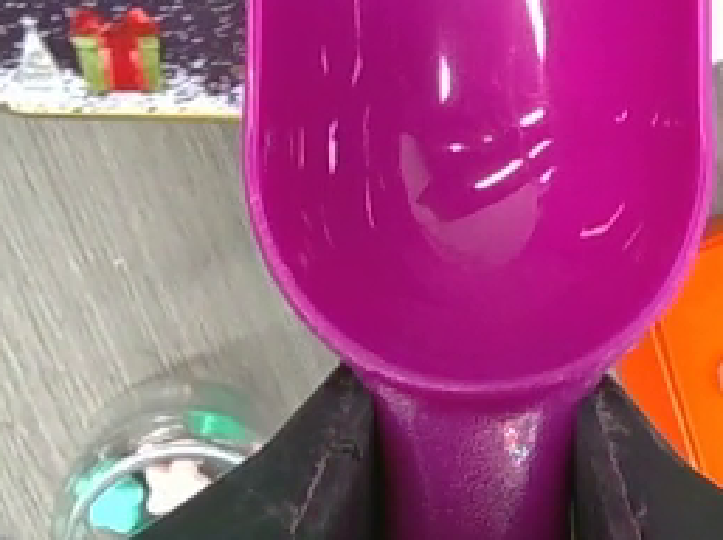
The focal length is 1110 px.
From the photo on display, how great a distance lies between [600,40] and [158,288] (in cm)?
30.6

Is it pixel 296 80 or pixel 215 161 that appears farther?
pixel 215 161

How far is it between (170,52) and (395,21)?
0.447ft

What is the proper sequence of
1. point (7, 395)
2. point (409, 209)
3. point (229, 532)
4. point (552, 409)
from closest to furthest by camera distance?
point (229, 532), point (552, 409), point (409, 209), point (7, 395)

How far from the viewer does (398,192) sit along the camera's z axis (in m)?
0.144

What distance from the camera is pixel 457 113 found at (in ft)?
0.481

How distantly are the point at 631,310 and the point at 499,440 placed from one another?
21 millimetres

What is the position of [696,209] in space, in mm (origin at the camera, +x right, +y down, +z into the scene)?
(40, -7, 126)

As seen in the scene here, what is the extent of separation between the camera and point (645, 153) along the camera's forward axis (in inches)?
5.32

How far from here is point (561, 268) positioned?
13.5cm

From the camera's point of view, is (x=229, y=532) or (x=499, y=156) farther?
(x=499, y=156)

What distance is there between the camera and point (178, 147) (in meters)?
0.425

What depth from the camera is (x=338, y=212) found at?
14.0 cm

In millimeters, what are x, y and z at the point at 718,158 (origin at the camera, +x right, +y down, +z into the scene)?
(153, -48, 458)

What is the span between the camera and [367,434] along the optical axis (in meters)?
0.119

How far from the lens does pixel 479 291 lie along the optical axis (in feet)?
0.445

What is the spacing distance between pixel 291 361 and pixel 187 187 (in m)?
0.077

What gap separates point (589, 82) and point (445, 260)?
30 mm

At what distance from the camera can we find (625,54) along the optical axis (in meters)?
0.139

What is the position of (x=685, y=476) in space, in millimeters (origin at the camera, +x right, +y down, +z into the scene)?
(30, 19, 100)

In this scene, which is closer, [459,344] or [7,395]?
[459,344]

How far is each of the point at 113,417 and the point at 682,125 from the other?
1.081 ft

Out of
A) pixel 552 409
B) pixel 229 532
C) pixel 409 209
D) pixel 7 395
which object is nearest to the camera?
pixel 229 532
